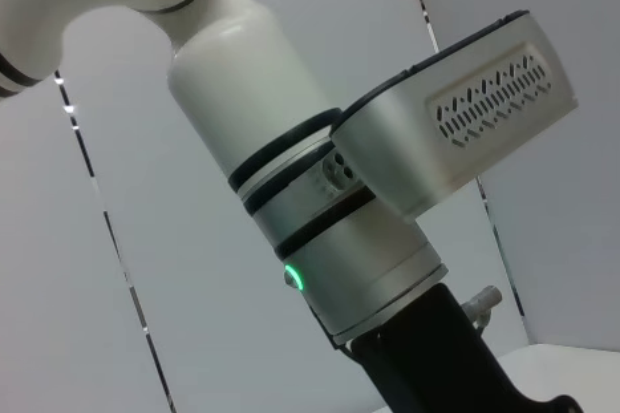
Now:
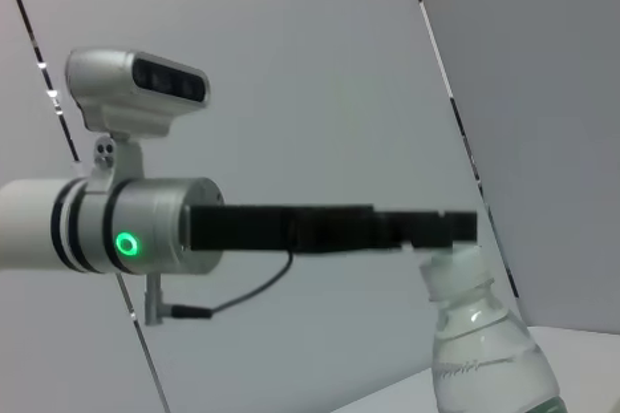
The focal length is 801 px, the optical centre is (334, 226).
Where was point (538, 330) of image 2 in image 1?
[542, 347]
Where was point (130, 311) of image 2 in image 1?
[143, 325]
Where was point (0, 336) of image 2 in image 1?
[15, 346]
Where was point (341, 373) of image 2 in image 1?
[346, 387]
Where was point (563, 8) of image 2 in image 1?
[566, 35]
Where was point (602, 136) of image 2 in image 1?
[603, 159]
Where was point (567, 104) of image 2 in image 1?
[569, 127]
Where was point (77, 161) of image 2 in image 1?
[92, 176]
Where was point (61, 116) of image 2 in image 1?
[77, 132]
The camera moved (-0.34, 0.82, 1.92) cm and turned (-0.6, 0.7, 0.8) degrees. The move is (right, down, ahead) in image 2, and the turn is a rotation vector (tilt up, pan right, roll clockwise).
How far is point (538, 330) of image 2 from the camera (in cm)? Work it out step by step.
Same point in image 1: (542, 347)
Lens distortion: small
Corrected for the turn = (542, 347) rotated by (0.6, -0.7, -0.8) degrees = (533, 335)
Parallax in x = 533 - 538 = -5 px, too small to triangulate
Depth: about 89.9 cm
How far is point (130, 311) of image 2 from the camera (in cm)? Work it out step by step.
Same point in image 1: (143, 325)
Lens distortion: small
Corrected for the turn = (143, 325) rotated by (0.6, -0.7, -0.8) degrees = (134, 320)
Parallax in y = 320 - 311 = 9 px, too small to triangulate
Depth: about 80.8 cm
